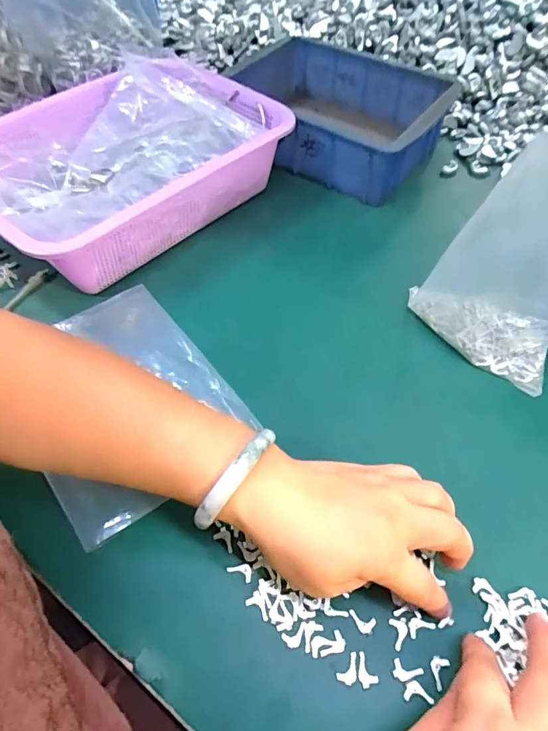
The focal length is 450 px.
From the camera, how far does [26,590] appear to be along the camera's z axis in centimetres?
20.5

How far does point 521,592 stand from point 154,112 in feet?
1.750

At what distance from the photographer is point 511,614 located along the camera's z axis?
0.266 m

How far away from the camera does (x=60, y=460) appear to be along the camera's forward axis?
25.3 cm

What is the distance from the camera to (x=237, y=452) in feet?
0.796

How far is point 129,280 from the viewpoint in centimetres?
44.3

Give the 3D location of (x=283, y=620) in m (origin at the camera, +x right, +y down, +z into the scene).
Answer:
(0.006, 0.157, 0.269)

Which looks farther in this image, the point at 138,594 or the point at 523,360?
the point at 523,360

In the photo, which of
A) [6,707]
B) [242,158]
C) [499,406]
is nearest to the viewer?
[6,707]

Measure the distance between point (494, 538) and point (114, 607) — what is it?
0.253 m

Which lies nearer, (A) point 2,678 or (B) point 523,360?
(A) point 2,678

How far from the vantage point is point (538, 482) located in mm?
321

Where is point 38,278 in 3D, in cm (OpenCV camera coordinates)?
(-22.8, -8.2, 45.1)

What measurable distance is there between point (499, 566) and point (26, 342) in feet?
1.032

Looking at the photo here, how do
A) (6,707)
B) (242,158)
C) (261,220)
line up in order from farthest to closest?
(261,220) > (242,158) > (6,707)

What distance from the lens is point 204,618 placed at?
272 millimetres

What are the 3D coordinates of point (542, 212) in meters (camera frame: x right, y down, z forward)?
(0.171, -0.096, 0.290)

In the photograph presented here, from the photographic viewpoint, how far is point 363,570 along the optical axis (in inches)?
9.14

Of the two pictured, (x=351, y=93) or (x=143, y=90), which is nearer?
(x=143, y=90)

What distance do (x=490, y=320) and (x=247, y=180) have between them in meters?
0.278

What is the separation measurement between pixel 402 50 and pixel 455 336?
18.18 inches

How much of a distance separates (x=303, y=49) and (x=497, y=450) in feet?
1.807

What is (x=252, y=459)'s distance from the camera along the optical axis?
0.793 feet
